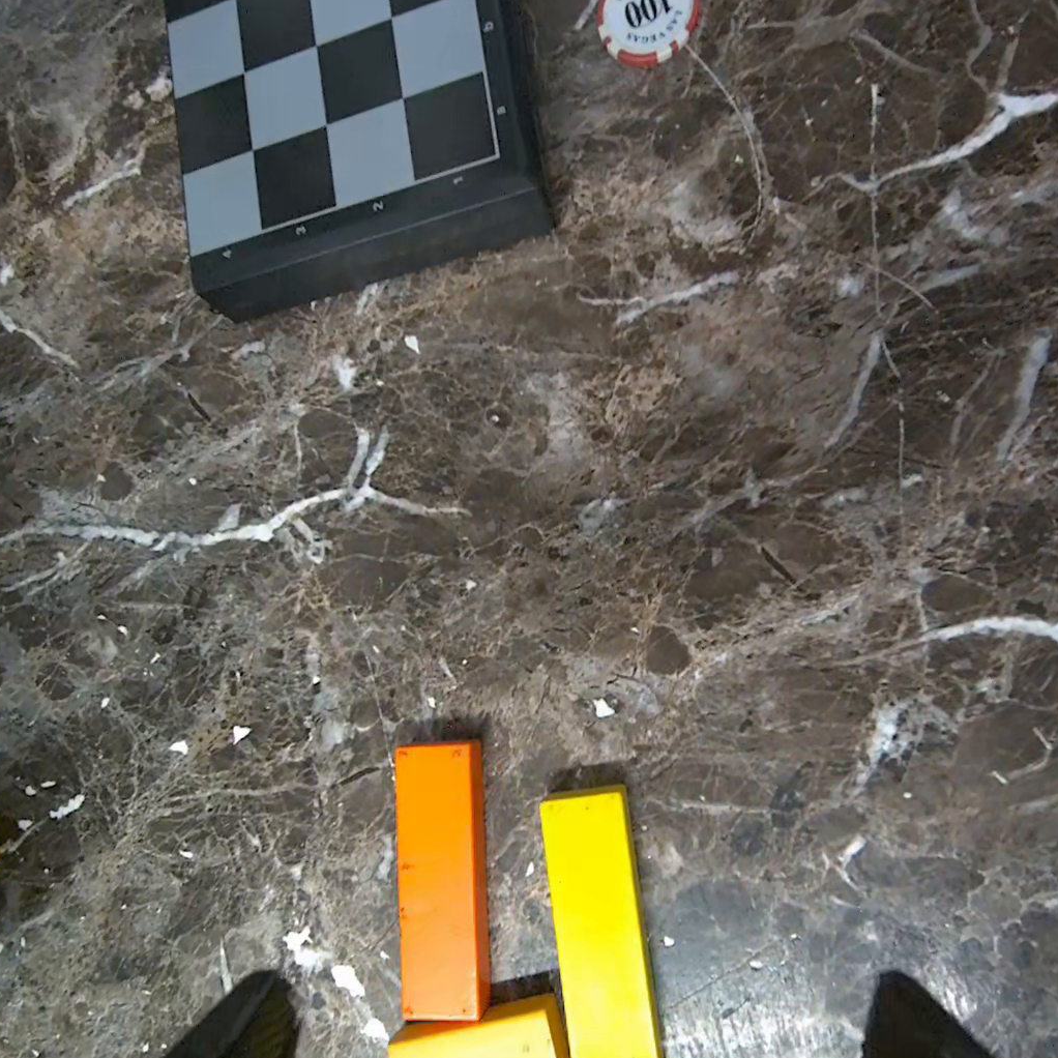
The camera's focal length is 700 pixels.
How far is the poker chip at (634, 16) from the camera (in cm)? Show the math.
True size ≈ 4.1 cm
Opposite edges: (596, 16), (699, 16)
Size in pixels = 699 − 596 = 103 px
Distance from the camera = focal length × true size / size in pixels = 700 × 4.1 / 103 = 27.9 cm
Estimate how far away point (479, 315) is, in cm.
28.0
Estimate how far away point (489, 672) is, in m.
0.267
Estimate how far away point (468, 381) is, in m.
0.278
